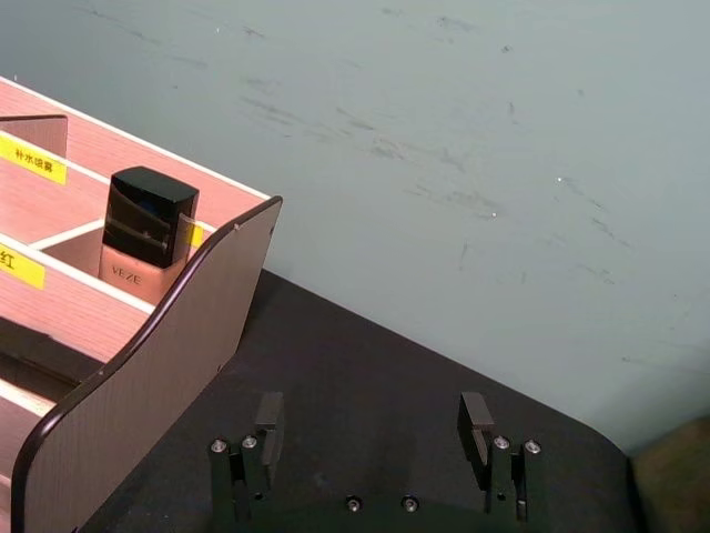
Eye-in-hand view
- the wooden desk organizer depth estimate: 16.3 cm
